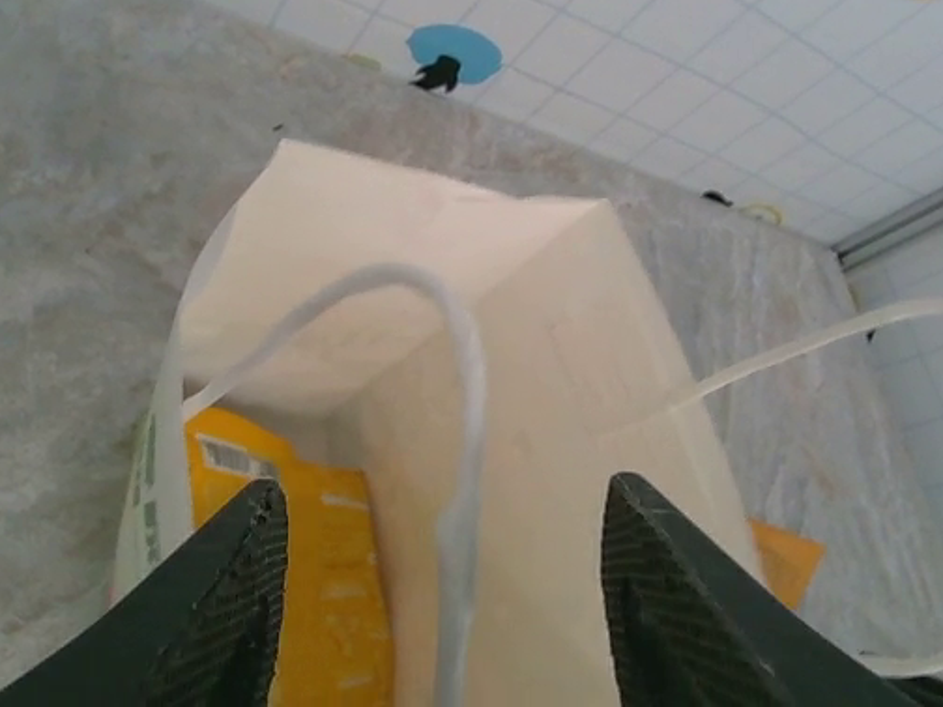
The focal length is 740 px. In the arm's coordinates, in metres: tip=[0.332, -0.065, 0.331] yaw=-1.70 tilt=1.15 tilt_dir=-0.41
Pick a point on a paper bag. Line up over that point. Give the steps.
Paper bag: pixel (584, 360)
Going straight down, the gripper lands at: (67, 675)
Error right in the picture ≈ 0.113 m
Error up in the picture ≈ 0.088 m
Picture right, in the arm's axes = (cos(yaw), sin(yaw)) = (cos(-1.70), sin(-1.70)) = (-0.129, -0.992)
Picture up, in the arm's axes = (-sin(yaw), cos(yaw)) = (0.992, -0.129)
Move = error right × picture right + error up × picture up = 0.113 × (-0.129, -0.992) + 0.088 × (0.992, -0.129) = (0.073, -0.123) m
Target = tip + move = (0.332, -0.065) + (0.073, -0.123) = (0.405, -0.188) m
Distance to move = √(0.073² + (-0.123)²) = 0.143 m
Lined up before the move (within 0.02 m)? 0.143 ≥ 0.02, so no
